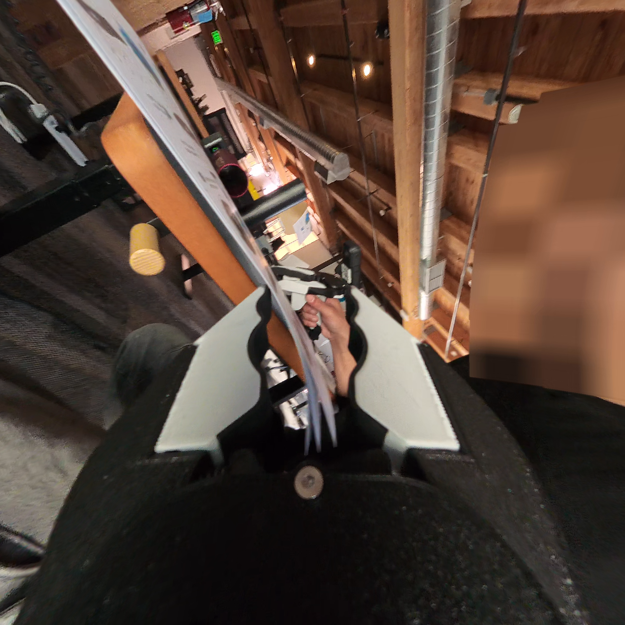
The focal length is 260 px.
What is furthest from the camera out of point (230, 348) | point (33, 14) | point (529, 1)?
point (529, 1)

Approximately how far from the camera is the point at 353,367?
0.521 m

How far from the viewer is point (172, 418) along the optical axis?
0.222 ft

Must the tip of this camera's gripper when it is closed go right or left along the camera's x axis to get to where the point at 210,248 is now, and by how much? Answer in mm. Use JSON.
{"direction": "left", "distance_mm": 88}

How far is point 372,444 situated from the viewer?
0.074m

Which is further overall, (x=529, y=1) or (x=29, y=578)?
(x=529, y=1)

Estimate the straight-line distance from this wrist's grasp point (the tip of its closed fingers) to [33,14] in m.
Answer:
2.925

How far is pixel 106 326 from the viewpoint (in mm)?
1065

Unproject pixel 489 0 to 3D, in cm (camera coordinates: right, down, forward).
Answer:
(136.0, -240.5, 201.9)

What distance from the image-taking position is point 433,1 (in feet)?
6.705

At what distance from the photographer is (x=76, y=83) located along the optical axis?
2089mm

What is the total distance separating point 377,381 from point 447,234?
447.0cm

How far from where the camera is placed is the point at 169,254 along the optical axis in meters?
2.081

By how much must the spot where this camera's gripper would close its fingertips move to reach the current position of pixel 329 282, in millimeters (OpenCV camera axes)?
(33, -44, 361)

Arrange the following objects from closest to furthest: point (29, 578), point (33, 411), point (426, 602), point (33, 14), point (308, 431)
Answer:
point (426, 602)
point (29, 578)
point (33, 411)
point (308, 431)
point (33, 14)

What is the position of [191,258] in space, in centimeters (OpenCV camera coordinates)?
(-114.9, -51.3, 249.9)

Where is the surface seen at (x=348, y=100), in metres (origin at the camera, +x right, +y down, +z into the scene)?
(0.655, -3.821, 4.732)

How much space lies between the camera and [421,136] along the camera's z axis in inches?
124.39

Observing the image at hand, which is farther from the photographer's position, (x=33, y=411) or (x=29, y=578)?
(x=33, y=411)

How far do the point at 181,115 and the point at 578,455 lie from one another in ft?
1.464

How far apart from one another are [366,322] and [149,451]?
0.078 m

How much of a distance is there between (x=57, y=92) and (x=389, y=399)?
2.769 metres

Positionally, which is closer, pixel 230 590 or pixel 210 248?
pixel 230 590

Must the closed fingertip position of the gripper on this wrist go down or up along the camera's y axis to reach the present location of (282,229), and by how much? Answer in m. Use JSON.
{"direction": "up", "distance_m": 0.625}

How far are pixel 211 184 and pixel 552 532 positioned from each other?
0.210m

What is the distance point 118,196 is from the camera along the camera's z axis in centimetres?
166.3

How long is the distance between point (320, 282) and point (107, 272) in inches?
48.14
